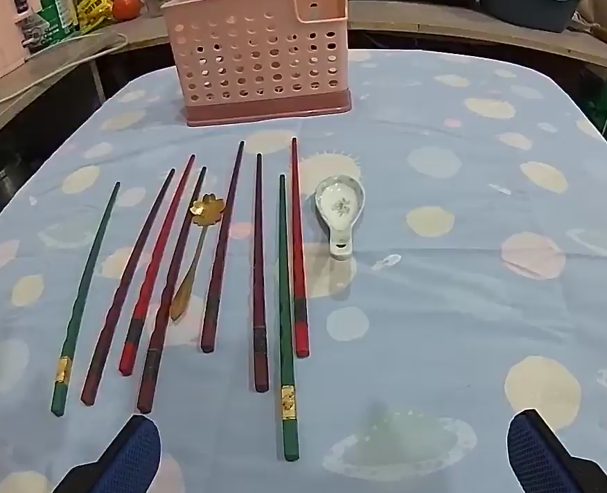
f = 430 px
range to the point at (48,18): 747 millimeters
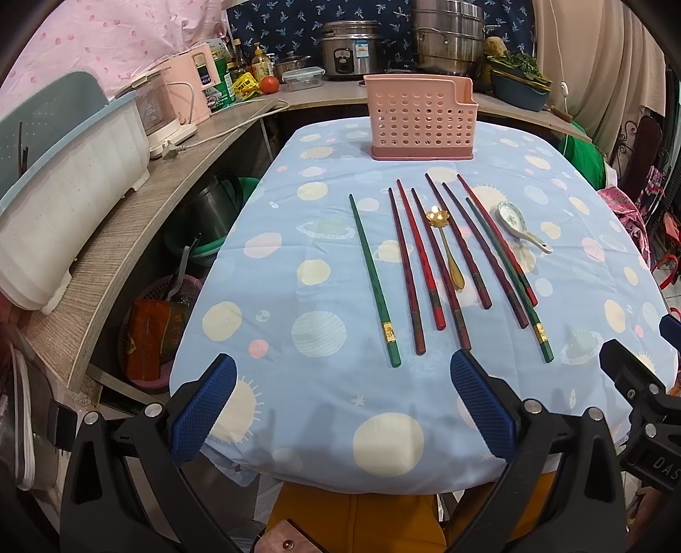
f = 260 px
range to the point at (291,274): 274 millimeters
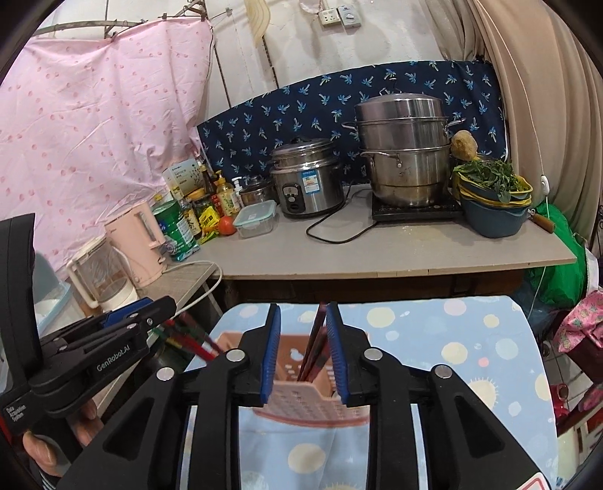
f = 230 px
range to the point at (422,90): 670 millimeters
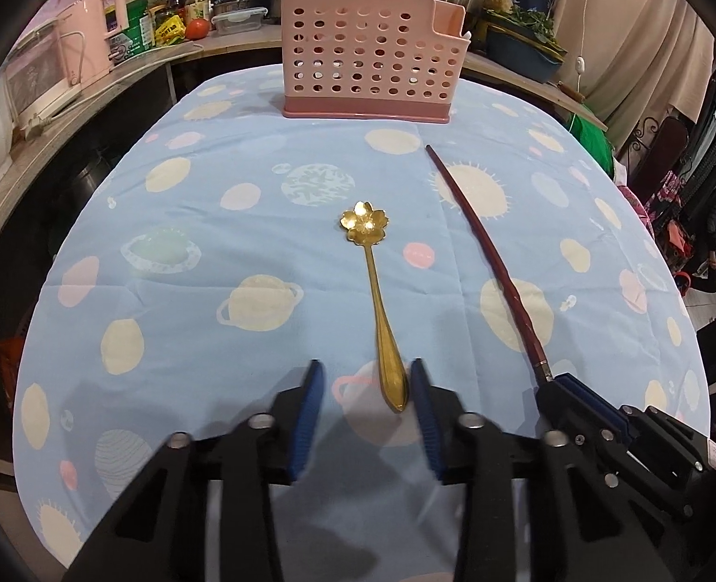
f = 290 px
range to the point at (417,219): 183 millimeters
